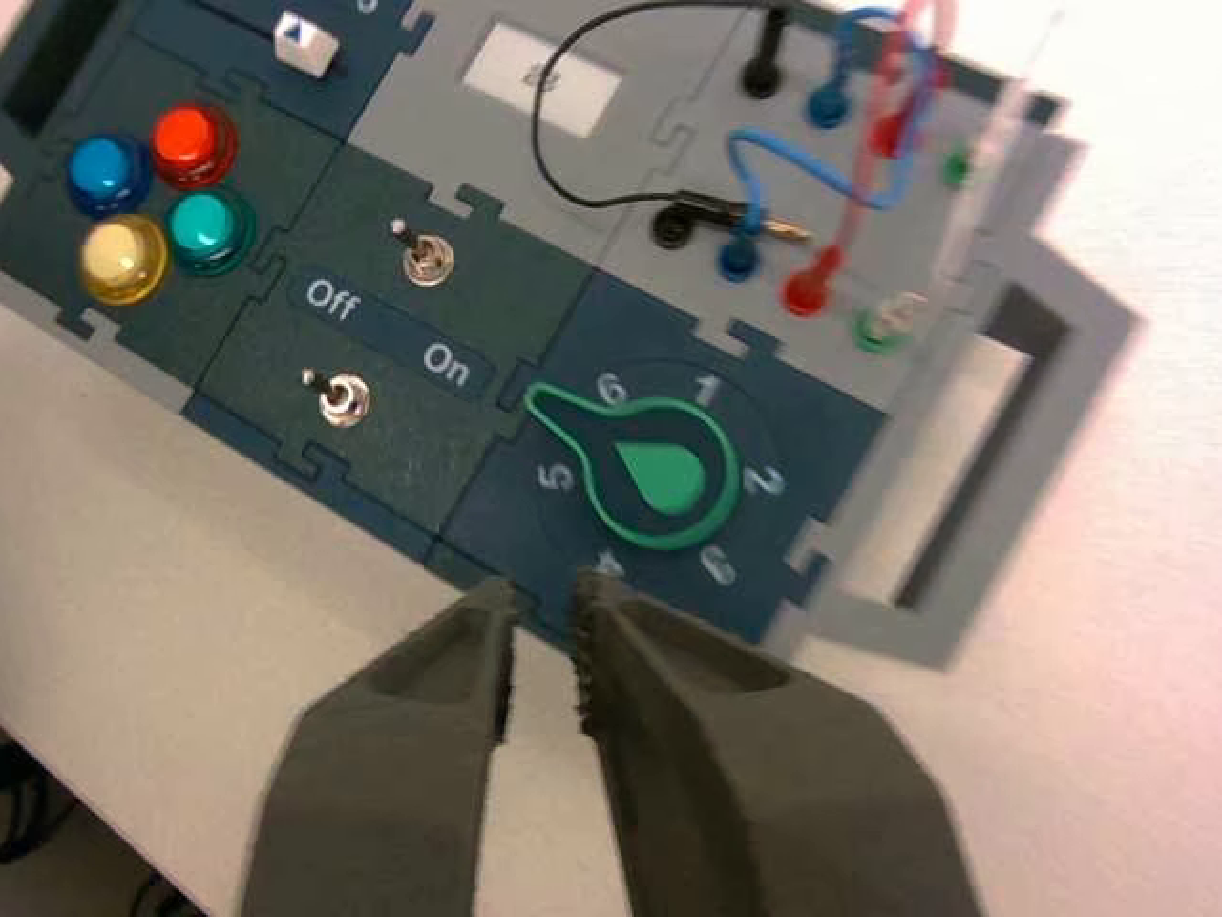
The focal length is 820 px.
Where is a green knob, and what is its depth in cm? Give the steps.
Position in the image: (665, 480)
Edges: (585, 484), (700, 409)
Span in pixels = √((700 − 585)² + (484 − 409)²) = 137 px
Physical span ≈ 3.8 cm
Distance = focal length × physical span / span in pixels = 820 × 3.8 / 137 = 22.7 cm
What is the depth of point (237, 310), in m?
0.279
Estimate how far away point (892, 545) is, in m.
0.265
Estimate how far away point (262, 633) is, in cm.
34.6
